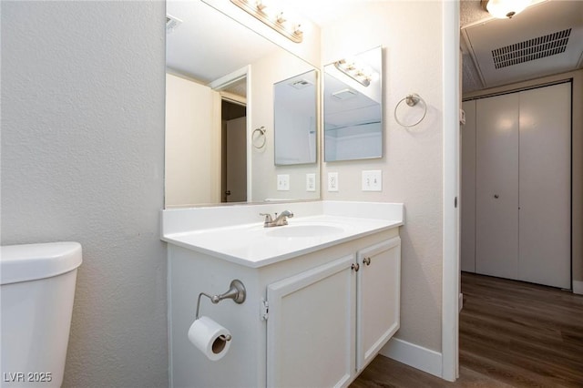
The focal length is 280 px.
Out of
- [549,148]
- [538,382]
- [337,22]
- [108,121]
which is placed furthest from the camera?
[549,148]

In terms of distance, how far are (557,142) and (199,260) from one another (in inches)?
132

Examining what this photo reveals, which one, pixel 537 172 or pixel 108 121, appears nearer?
pixel 108 121

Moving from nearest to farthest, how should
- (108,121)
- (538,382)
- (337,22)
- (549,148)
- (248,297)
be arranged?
(248,297) < (108,121) < (538,382) < (337,22) < (549,148)

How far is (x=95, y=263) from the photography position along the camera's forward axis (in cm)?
92

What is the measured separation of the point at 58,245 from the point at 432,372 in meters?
1.73

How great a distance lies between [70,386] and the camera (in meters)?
0.87

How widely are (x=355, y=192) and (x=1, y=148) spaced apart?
5.04 feet

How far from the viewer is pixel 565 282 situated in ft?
8.59

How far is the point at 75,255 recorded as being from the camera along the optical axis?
0.76 m

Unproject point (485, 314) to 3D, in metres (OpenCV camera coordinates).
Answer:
(1.48, 0.92, 2.12)

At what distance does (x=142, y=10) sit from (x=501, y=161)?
133 inches

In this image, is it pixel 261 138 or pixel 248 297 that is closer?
pixel 248 297

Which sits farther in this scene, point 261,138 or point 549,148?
point 549,148

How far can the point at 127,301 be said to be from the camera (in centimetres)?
99

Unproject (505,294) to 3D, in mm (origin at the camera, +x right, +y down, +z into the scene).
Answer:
(1938, 913, 2516)

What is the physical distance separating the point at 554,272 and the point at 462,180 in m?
1.18

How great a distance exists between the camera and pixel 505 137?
289 cm

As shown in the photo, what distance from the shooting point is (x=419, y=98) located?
1470 mm

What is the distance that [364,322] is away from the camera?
1.20 m

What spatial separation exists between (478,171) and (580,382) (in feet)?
7.08

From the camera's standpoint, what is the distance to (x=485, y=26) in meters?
1.94

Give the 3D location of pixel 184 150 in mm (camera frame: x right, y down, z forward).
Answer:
(-453, -183, 1175)
